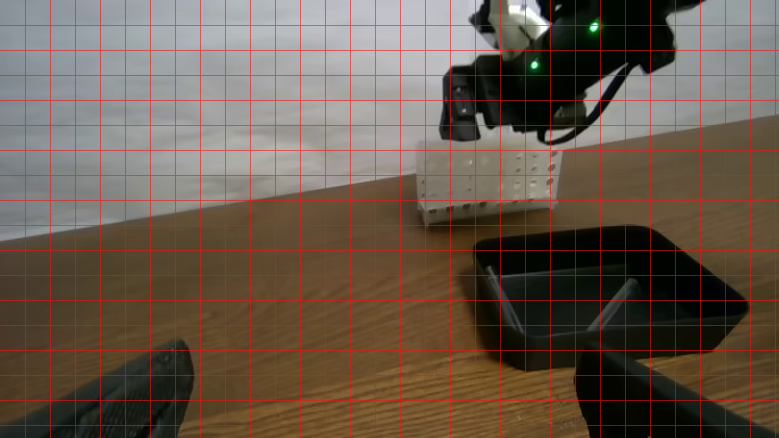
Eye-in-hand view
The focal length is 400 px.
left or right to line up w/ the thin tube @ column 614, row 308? right
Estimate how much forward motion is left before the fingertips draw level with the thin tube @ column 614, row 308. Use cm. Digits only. 21.9
